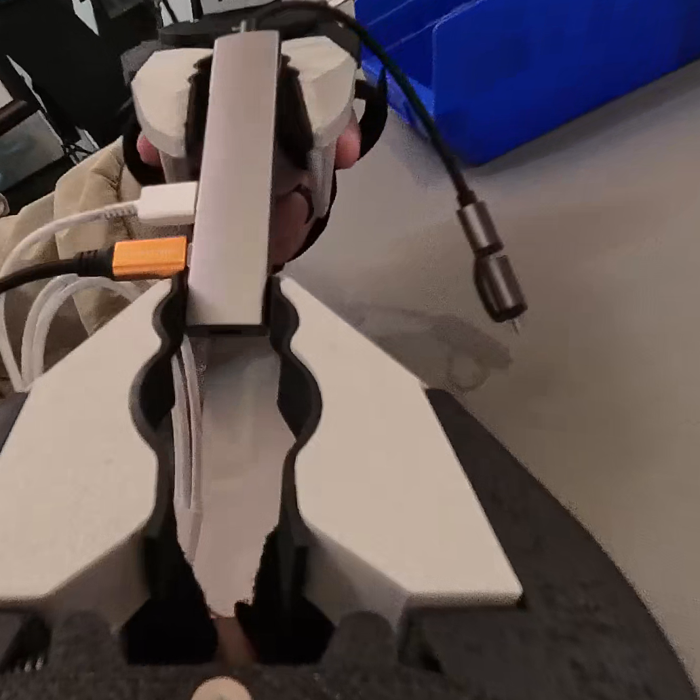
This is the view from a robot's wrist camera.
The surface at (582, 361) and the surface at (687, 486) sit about 6 centimeters from each other.
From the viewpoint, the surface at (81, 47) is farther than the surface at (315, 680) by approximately 126 centimeters.
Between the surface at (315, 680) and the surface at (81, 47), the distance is 167 centimeters.
